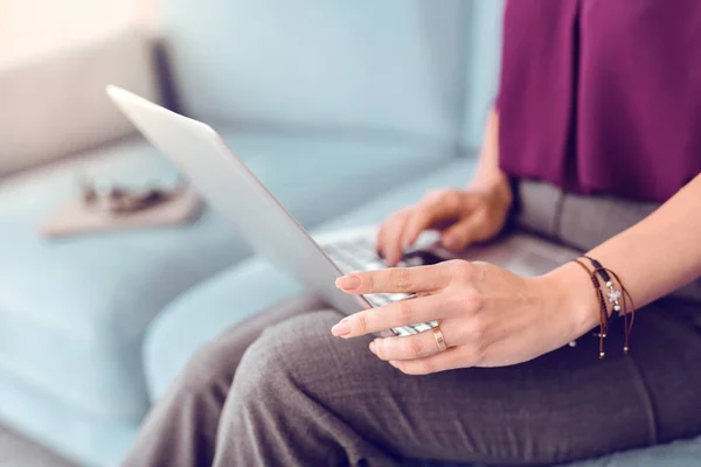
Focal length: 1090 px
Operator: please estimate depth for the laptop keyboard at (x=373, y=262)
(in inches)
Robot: Roughly 32in.
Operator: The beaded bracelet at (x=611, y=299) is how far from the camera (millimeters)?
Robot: 684mm.
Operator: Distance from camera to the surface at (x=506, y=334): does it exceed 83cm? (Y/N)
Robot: N
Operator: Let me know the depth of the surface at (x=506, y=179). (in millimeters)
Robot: It's 874mm away.
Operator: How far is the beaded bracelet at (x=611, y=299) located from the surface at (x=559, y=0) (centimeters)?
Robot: They're about 24cm apart.
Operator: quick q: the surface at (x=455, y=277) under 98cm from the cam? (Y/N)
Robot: Y
